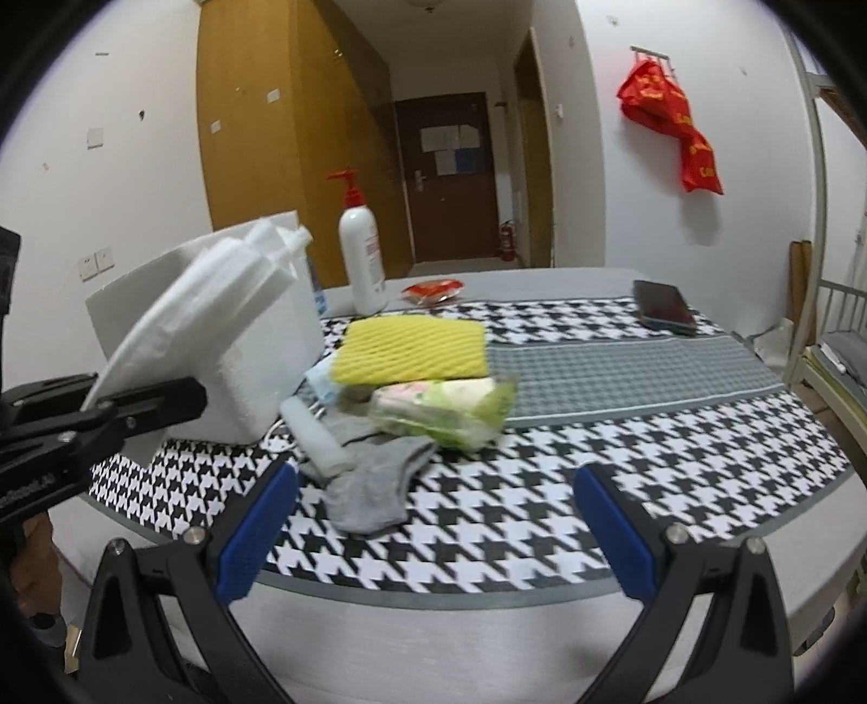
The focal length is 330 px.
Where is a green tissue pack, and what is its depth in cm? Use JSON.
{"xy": [445, 406], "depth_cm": 19.9}
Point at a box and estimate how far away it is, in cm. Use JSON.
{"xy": [266, 369], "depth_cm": 24.5}
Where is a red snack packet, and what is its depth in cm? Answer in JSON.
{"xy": [434, 290], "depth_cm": 43.1}
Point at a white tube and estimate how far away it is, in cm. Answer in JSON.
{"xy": [317, 434], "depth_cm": 21.6}
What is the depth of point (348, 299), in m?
0.523
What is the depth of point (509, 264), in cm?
339.0
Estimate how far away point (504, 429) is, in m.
0.223
